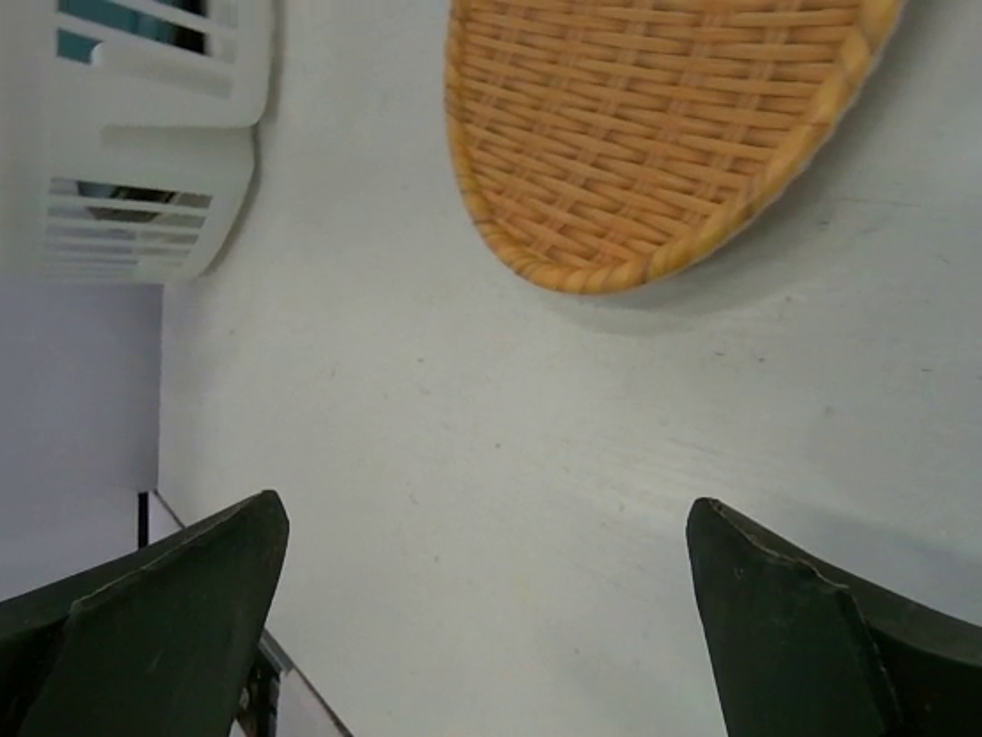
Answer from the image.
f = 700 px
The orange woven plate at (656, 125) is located 5.1 inches from the end effector's fingertips.
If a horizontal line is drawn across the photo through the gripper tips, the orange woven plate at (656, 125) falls above it.
